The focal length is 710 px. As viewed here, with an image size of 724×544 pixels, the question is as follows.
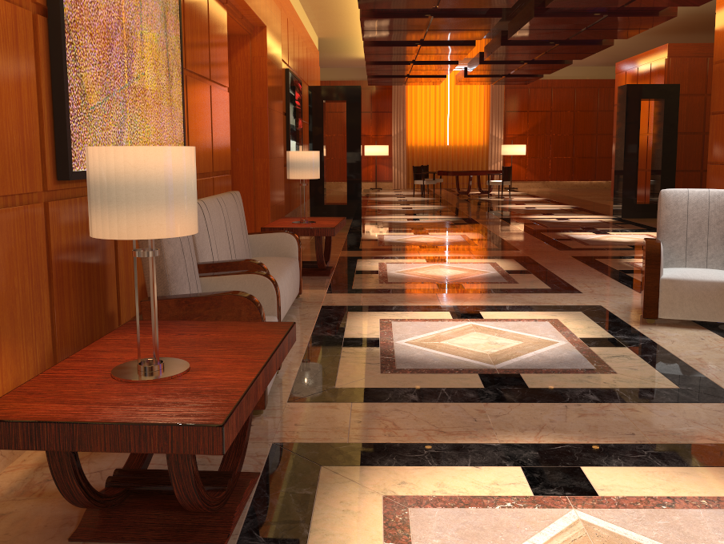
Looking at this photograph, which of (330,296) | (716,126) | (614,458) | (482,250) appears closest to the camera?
(614,458)

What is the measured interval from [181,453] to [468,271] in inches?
231

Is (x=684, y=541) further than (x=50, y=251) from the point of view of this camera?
No

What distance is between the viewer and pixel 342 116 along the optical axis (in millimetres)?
24510

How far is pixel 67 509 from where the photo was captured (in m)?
2.55

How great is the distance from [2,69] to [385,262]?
226 inches

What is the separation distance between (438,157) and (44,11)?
22040 millimetres

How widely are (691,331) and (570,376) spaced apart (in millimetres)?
1520

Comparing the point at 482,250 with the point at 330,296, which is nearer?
the point at 330,296

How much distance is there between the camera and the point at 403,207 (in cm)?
1645

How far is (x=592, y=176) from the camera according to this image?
80.9 feet

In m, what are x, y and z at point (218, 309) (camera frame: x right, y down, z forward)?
(-0.67, 0.17, 3.30)

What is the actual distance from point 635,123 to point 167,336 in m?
12.2

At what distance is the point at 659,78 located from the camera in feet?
49.6

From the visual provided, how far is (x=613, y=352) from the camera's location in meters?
4.48

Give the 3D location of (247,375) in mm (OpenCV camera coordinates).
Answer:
(-371, 334, 2316)

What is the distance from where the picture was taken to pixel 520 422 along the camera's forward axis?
3330mm

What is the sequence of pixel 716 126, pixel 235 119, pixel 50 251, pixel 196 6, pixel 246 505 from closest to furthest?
pixel 246 505, pixel 50 251, pixel 196 6, pixel 235 119, pixel 716 126

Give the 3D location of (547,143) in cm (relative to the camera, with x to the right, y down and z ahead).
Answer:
(647, -446, 2450)

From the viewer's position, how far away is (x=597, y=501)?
8.47ft

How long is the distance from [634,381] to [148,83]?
332 cm

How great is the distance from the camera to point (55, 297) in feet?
10.5
